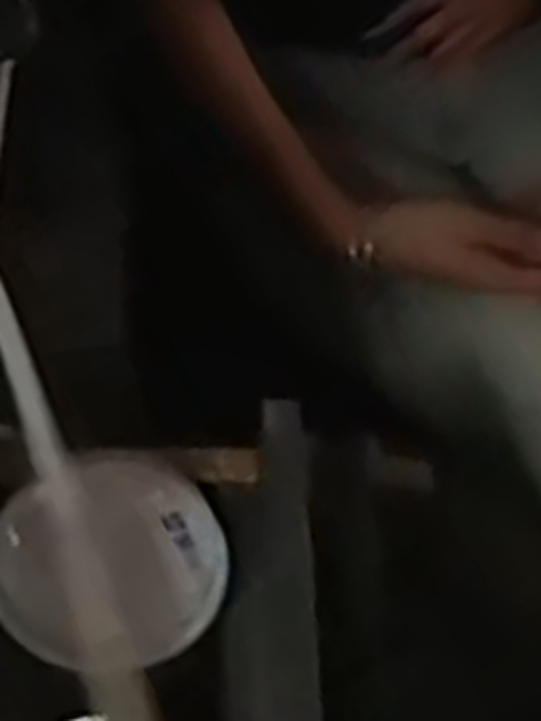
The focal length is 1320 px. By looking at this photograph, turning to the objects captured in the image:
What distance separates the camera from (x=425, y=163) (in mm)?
832

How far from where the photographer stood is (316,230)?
75.6 centimetres

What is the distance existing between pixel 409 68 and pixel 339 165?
126 mm

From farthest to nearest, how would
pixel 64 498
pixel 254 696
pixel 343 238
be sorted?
1. pixel 343 238
2. pixel 254 696
3. pixel 64 498

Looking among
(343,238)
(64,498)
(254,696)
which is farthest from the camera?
(343,238)

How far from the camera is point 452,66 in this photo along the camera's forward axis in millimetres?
868

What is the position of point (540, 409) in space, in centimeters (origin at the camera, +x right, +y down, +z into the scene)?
(14.8, 2.7, 73.4)

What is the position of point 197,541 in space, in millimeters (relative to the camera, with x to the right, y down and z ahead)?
(-27, 66, 483)

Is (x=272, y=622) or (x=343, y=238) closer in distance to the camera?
(x=272, y=622)

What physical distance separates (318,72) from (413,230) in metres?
0.20

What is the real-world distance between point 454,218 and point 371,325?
80mm

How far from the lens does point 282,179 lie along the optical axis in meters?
0.75

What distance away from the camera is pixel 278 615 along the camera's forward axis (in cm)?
46.0

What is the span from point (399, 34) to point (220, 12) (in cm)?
13.3

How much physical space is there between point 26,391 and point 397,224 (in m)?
0.36

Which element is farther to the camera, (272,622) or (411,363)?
(411,363)

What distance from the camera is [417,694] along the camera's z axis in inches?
42.52

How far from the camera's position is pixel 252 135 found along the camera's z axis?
75.1 cm

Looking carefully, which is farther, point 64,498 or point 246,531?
point 246,531

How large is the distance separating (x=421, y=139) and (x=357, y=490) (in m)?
0.38

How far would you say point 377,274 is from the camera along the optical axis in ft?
2.45

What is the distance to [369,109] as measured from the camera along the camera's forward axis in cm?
87.0

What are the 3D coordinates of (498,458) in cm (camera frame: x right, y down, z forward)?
(12.9, 5.6, 75.8)
